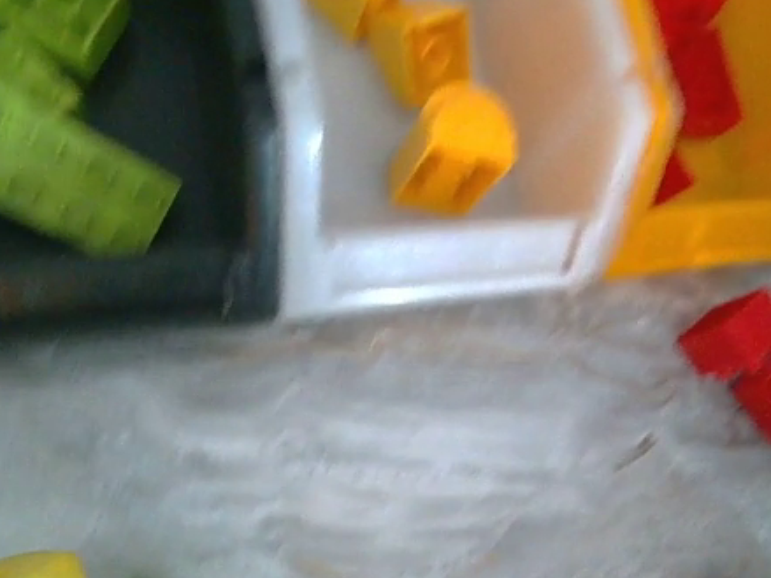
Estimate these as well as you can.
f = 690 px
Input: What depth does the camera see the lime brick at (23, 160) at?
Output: The camera is 20.8 cm from the lime brick at (23, 160).
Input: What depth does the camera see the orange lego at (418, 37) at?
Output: The camera is 26.4 cm from the orange lego at (418, 37).
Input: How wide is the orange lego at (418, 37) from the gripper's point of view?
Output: Close to 3.9 cm.
